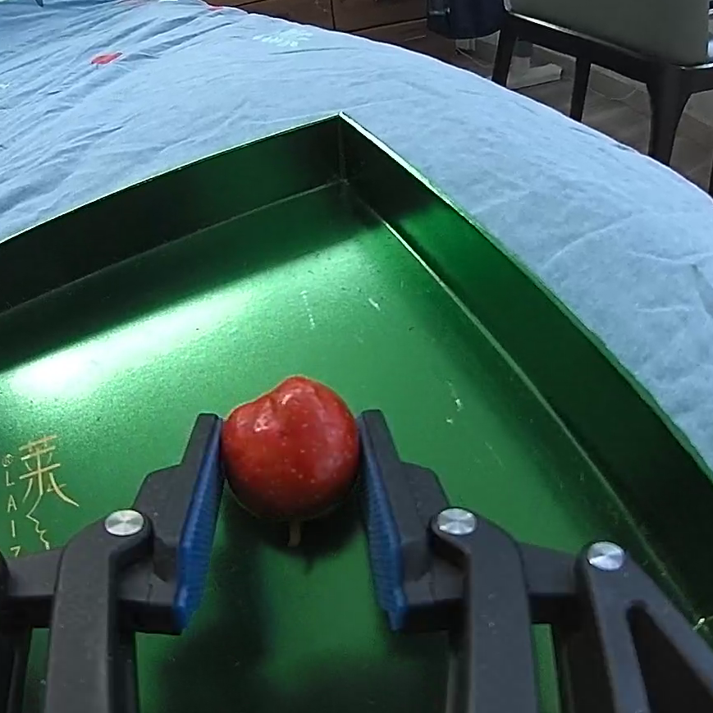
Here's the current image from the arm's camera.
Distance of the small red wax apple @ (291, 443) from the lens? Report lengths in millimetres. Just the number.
101
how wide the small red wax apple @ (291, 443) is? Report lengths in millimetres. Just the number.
32
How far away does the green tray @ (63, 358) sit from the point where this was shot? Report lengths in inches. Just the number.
6.7
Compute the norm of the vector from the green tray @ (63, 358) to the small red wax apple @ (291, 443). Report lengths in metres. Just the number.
0.108
